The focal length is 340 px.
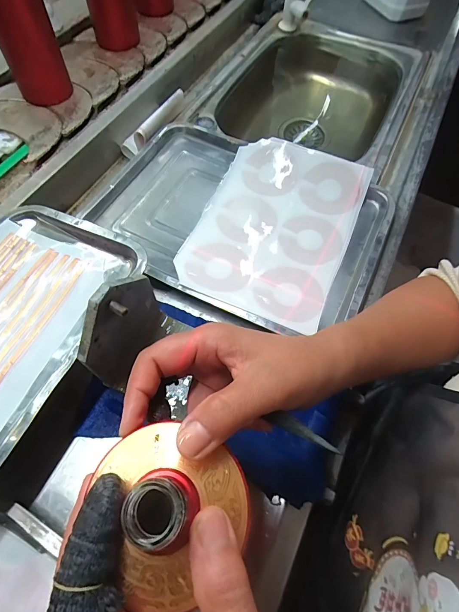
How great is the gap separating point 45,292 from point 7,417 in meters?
0.134

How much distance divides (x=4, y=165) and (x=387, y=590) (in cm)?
65.4

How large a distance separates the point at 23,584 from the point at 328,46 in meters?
1.053

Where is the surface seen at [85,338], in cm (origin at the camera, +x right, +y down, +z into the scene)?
(-12.0, 2.7, 27.9)

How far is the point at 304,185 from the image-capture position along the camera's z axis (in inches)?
19.94

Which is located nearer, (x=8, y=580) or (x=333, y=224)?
(x=8, y=580)

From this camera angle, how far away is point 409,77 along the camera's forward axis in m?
0.638

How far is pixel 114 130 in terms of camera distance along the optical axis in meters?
0.545

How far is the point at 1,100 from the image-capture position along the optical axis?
0.562 metres

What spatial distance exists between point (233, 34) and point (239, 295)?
752 mm

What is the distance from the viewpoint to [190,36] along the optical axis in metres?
0.685

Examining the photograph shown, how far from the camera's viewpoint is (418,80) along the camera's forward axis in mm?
648

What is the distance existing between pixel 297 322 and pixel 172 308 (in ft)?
0.492

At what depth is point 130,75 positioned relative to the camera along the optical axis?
0.603 metres

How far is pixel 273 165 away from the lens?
0.520m

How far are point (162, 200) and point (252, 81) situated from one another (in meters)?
0.419

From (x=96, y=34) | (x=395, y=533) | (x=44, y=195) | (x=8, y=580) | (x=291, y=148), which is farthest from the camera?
(x=96, y=34)

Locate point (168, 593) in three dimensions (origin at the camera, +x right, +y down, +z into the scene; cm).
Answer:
(-2.7, 12.5, 14.6)

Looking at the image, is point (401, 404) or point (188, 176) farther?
point (188, 176)

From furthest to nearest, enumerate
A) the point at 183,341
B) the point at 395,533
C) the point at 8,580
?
the point at 8,580
the point at 395,533
the point at 183,341

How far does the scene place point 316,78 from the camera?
749mm

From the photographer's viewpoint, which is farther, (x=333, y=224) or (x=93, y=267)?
(x=333, y=224)

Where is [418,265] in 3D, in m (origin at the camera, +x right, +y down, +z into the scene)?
(0.664, -0.142, 1.194)
